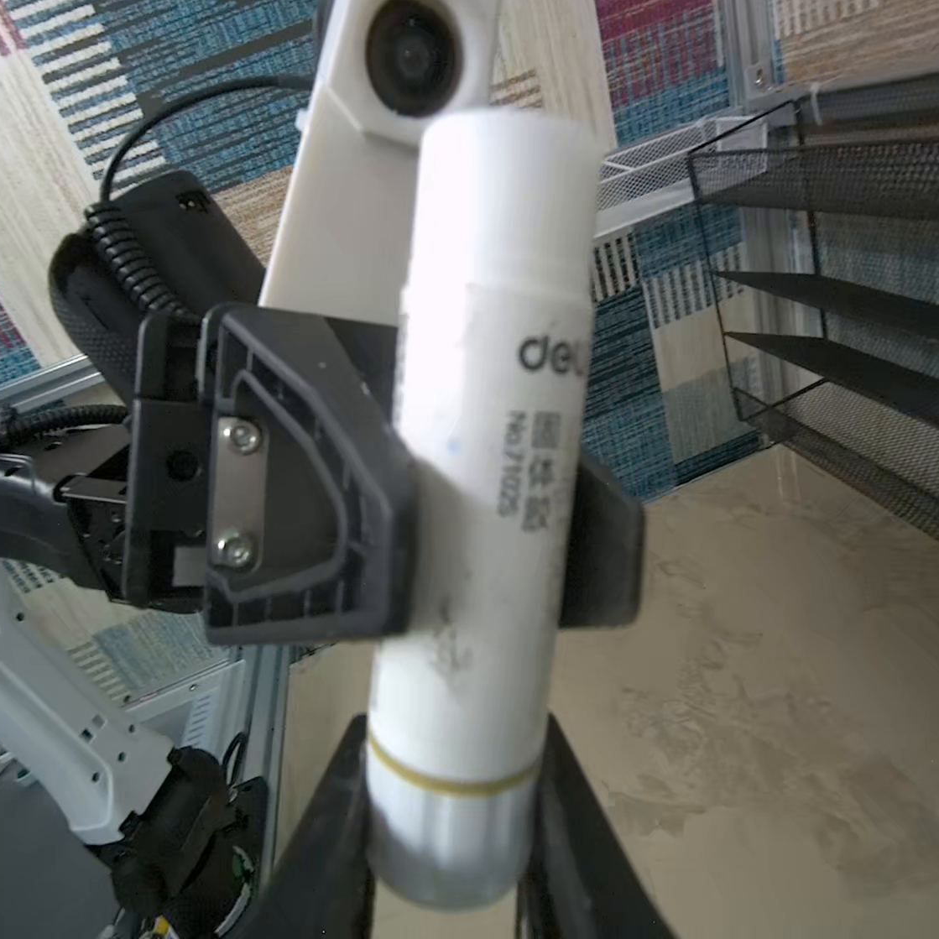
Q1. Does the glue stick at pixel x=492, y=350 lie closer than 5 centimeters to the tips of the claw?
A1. no

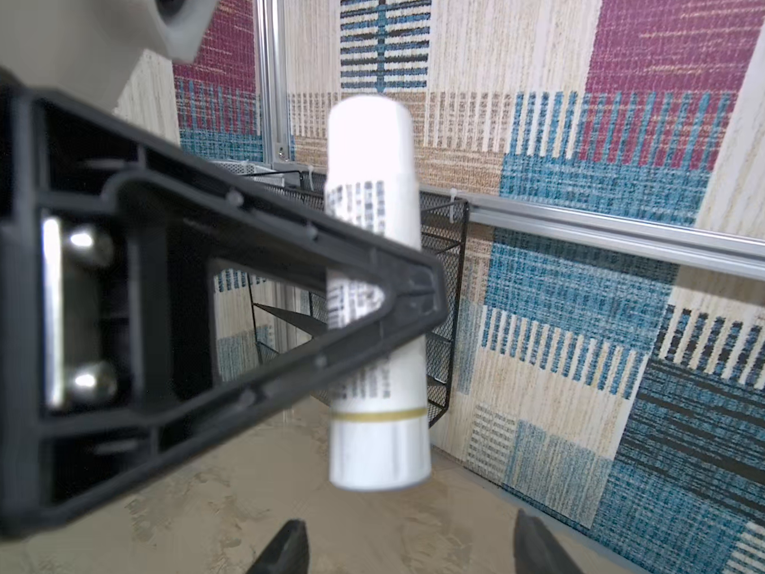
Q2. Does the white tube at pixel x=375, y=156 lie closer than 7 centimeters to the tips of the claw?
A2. no

